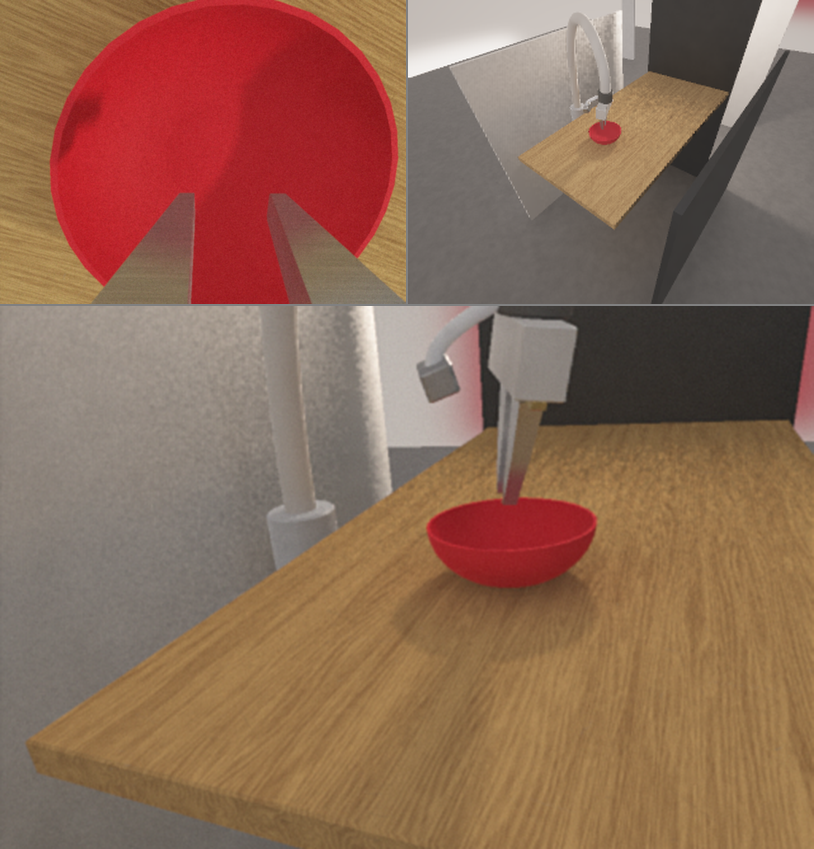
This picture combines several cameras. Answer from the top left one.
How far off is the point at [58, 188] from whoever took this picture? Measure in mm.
129 millimetres
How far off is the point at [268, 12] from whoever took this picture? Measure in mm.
121 millimetres
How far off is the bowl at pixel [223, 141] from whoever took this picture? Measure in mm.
182 millimetres
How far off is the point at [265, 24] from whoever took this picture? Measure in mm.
133 millimetres
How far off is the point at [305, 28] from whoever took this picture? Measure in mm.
126 millimetres
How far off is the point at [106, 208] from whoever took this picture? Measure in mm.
163 millimetres
